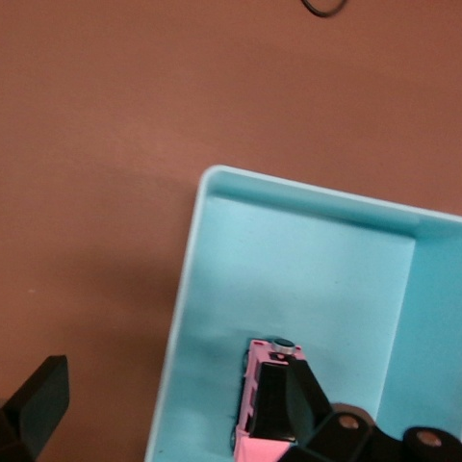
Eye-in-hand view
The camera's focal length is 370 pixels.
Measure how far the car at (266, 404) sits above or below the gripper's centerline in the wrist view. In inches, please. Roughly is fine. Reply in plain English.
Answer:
The vertical component of the car at (266, 404)'s offset from the gripper axis, in the wrist image, is 4 inches down.
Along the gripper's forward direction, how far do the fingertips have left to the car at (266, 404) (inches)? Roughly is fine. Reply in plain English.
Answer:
The forward offset of the car at (266, 404) from the gripper's fingertips along the gripper's axis is 5 inches.
